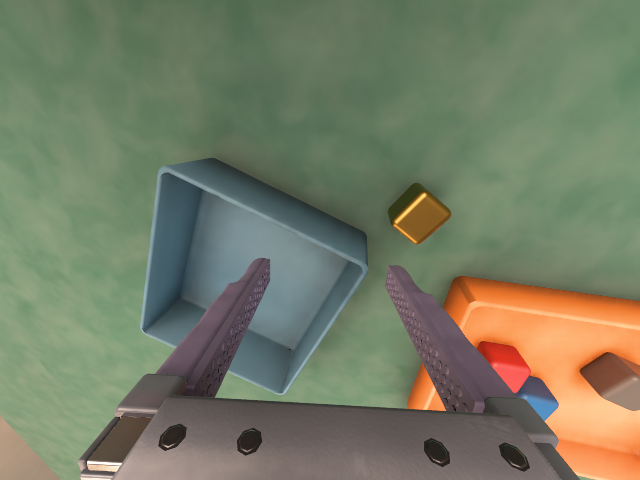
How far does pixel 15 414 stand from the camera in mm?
533

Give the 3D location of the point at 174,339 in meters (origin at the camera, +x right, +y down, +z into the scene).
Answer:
(-0.148, 0.101, 0.242)

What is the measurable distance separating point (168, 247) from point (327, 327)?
155 millimetres

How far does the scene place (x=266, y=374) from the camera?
252 millimetres

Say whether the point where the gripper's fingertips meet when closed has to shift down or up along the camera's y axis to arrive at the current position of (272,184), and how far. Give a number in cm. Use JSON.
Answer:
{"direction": "up", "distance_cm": 7.3}

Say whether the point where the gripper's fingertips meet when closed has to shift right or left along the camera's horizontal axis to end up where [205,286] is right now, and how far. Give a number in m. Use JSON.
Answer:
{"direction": "left", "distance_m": 0.137}

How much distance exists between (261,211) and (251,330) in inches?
7.26

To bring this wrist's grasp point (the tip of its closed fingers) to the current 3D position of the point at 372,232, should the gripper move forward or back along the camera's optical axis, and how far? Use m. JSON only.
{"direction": "forward", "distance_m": 0.051}

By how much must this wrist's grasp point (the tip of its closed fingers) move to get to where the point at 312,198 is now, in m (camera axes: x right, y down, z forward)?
(-0.013, -0.060, 0.046)

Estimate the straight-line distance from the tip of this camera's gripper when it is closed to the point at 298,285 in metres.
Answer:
0.092

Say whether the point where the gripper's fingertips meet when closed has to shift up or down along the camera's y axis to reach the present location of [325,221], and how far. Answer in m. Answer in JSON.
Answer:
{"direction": "up", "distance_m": 0.038}

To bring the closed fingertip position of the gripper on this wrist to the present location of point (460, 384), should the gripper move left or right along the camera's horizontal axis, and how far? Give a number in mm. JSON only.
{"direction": "right", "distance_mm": 39}

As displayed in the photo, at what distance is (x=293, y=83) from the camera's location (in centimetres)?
17.8

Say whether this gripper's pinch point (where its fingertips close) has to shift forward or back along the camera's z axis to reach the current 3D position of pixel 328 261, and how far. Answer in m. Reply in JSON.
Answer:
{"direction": "forward", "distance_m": 0.066}

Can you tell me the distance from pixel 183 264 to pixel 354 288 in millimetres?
188

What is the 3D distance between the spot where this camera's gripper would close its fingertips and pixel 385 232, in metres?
0.078

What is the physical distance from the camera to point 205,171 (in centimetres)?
17.7

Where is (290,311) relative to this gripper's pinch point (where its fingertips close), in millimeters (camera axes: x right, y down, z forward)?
(-39, 58, 101)

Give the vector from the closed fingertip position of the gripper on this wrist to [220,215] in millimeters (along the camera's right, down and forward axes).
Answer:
(-102, -47, 64)

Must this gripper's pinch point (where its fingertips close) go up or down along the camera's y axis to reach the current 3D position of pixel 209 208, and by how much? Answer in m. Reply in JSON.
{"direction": "up", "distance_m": 0.053}
